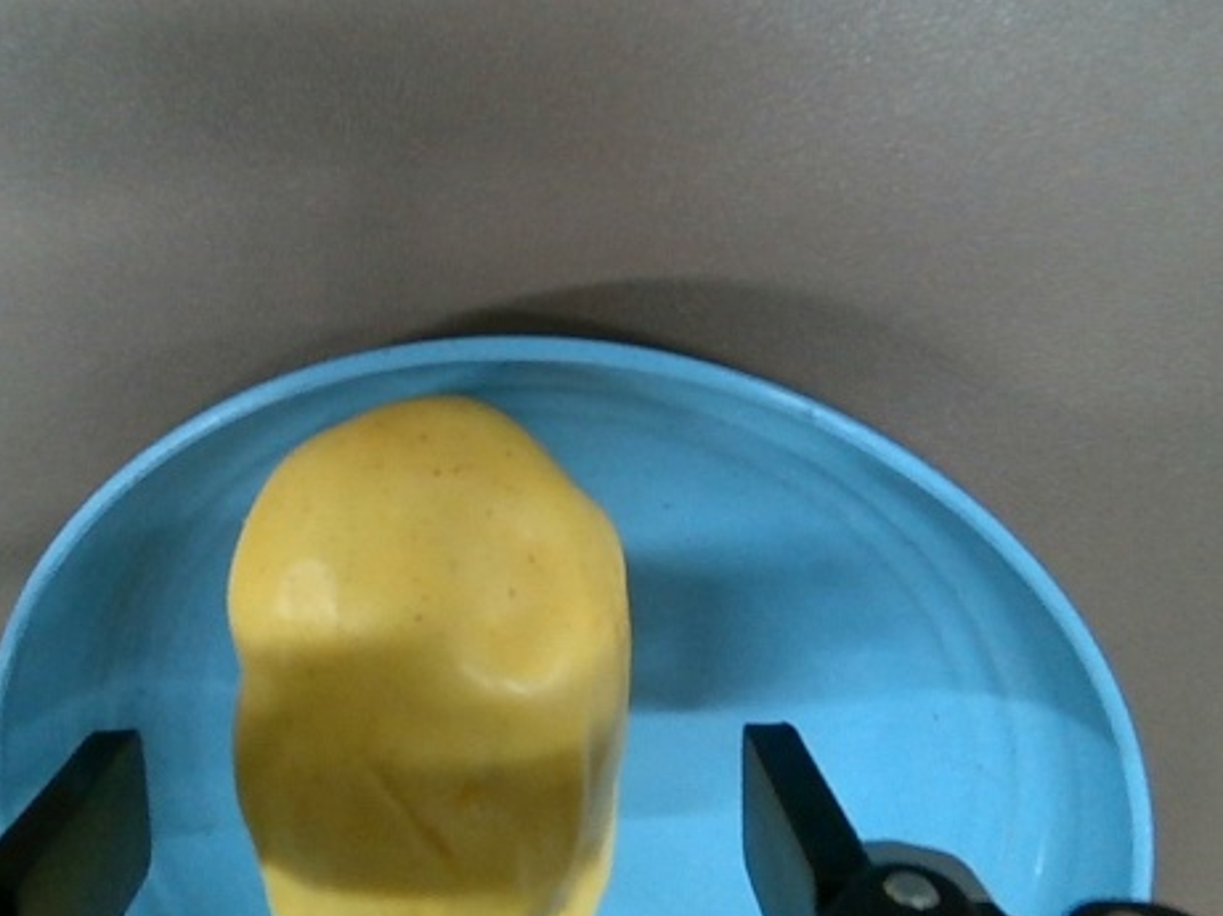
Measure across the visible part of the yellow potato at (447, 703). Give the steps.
Real span ≈ 5.4 cm
Edge pixels: (240, 703), (627, 703)
Span in the image = 627 - 240 = 387 px
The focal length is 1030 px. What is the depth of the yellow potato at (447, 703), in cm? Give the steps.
Depth = focal length · real span / span in the image = 1030 · 5.4 / 387 = 14.4 cm
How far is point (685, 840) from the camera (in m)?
0.193
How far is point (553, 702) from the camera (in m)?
0.135
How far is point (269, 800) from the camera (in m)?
0.139
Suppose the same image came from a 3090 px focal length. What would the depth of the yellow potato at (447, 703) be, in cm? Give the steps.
Depth = focal length · real span / span in the image = 3090 · 5.4 / 387 = 43.1 cm
